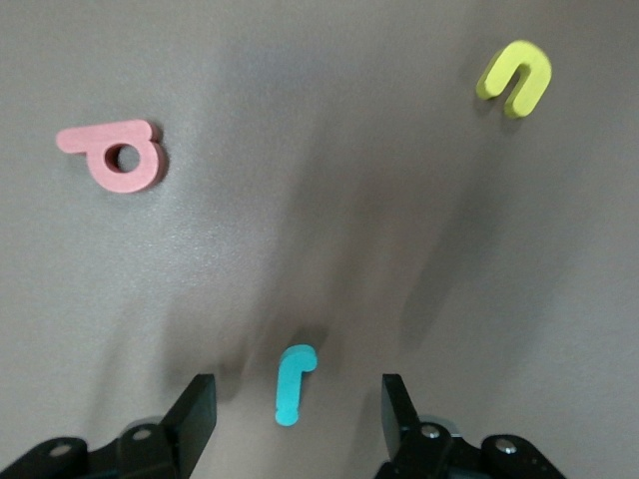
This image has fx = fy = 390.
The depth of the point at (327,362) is 163 millimeters.
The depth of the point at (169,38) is 139 millimeters.
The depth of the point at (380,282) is 161 millimeters.
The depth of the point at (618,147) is 164 millimeters.
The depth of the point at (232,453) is 164 millimeters.
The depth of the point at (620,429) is 184 millimeters.
